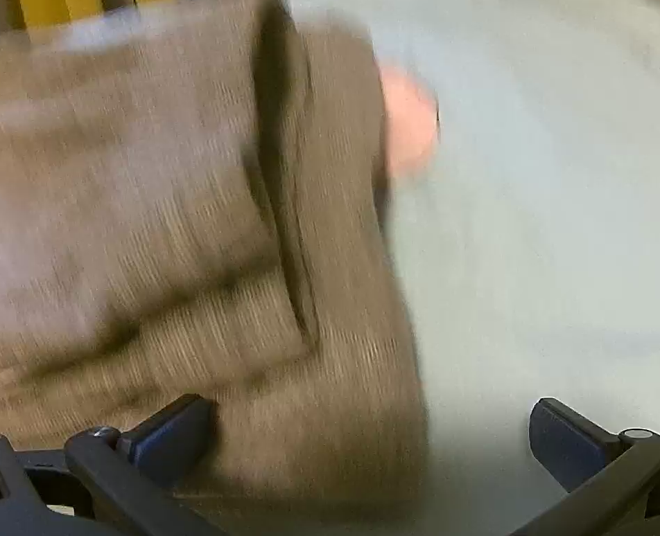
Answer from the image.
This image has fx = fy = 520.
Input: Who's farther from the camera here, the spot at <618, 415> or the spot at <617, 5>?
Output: The spot at <617, 5>.
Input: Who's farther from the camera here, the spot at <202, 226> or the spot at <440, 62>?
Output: The spot at <440, 62>.
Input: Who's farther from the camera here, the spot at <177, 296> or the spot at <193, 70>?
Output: The spot at <193, 70>.
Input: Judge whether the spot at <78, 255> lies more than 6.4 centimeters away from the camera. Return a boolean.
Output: True
